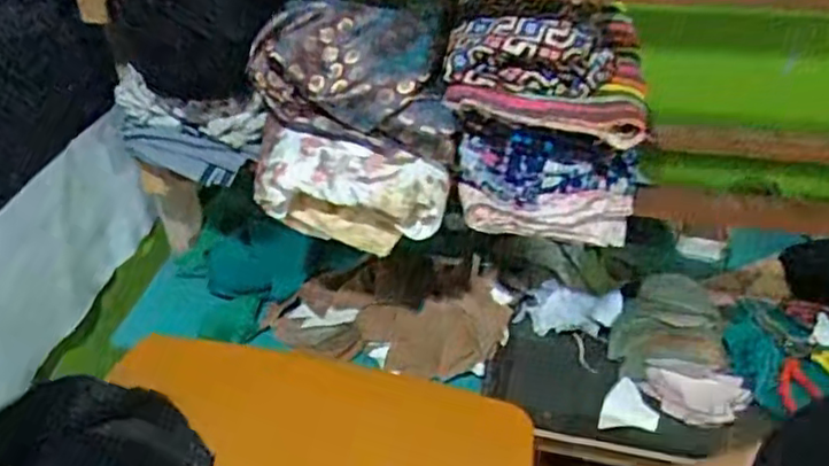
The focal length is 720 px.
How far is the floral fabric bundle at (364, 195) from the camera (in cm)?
79.4
